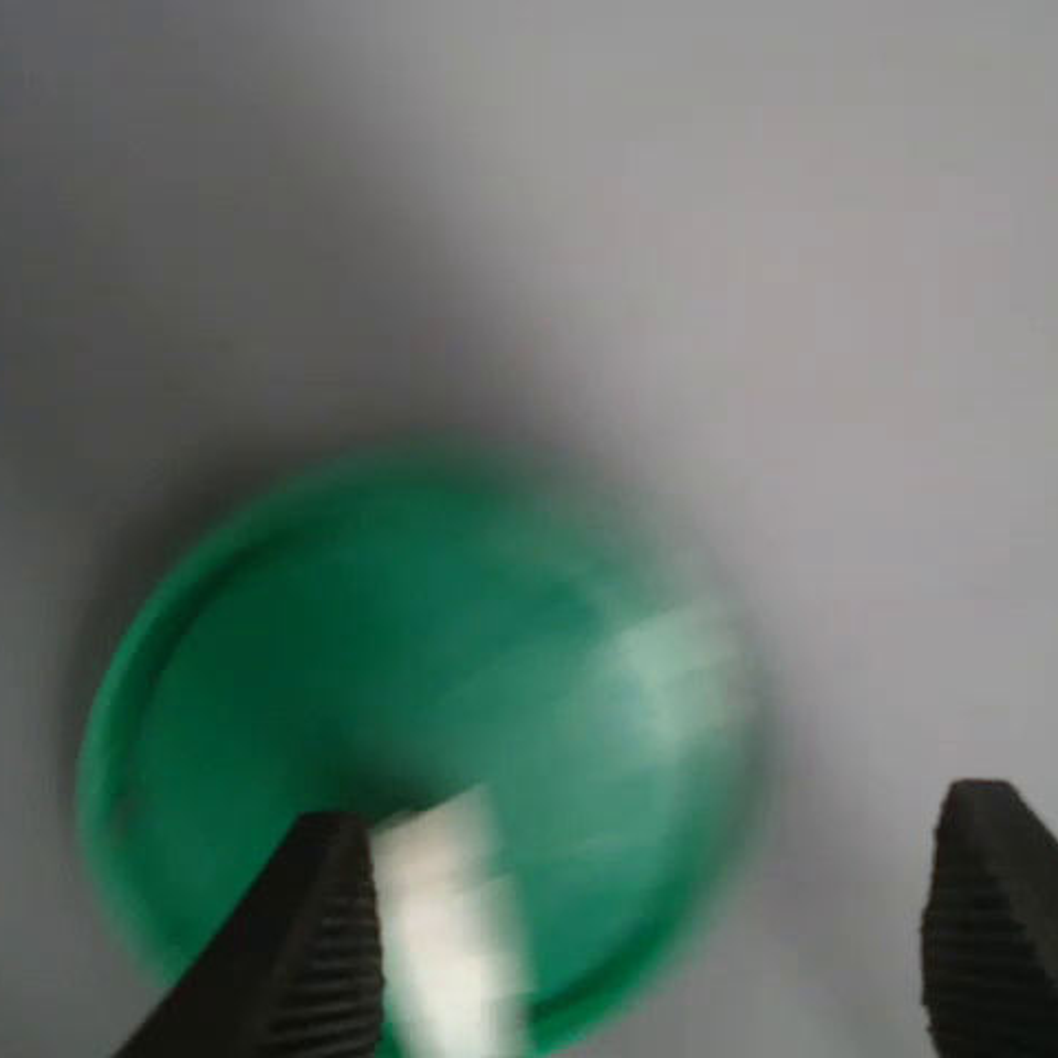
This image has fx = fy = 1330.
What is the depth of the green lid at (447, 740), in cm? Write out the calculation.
Real span ~ 8.7 cm
Edge pixels: (110, 667), (750, 806)
Apparent span = sqrt((750 - 110)**2 + (806 - 667)**2) = 655 px
Distance = focal length * real span / apparent span = 1330 * 8.7 / 655 = 17.7 cm
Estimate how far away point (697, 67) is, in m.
0.153
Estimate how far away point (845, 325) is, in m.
0.166
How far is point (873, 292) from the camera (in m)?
0.165
